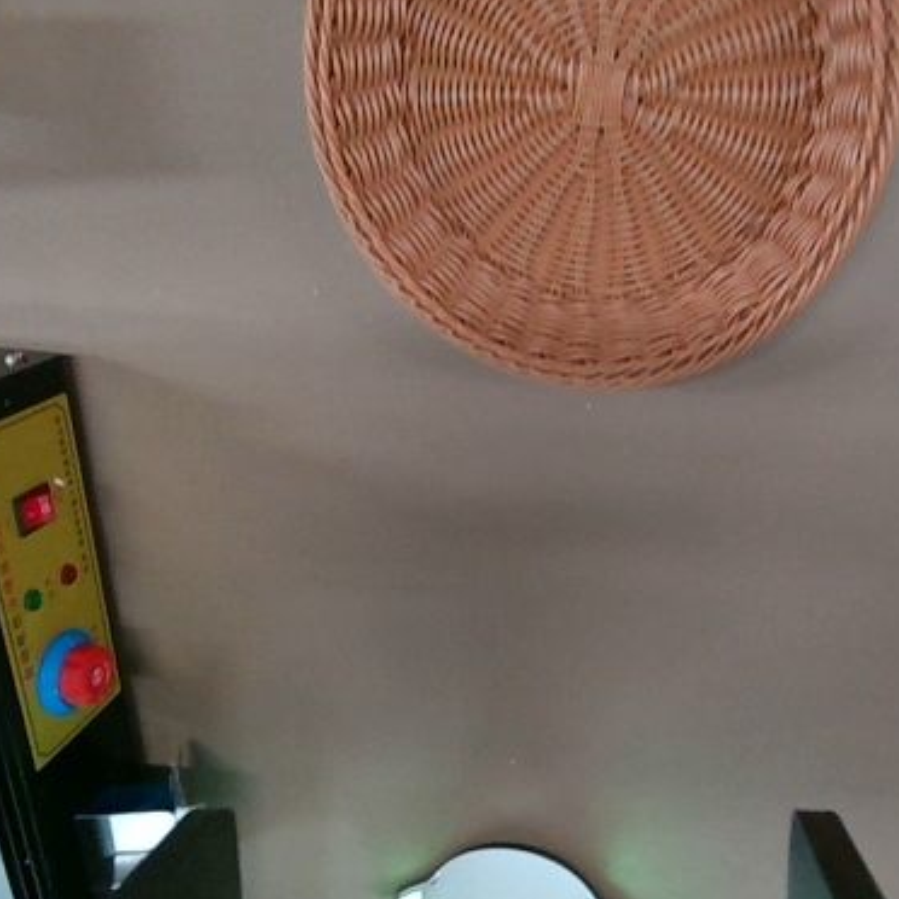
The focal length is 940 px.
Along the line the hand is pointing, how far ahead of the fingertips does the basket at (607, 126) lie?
around 376 mm
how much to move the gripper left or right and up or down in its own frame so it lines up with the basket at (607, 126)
23 mm to the right and 206 mm up
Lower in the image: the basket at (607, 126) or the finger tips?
the finger tips
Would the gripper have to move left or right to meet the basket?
right
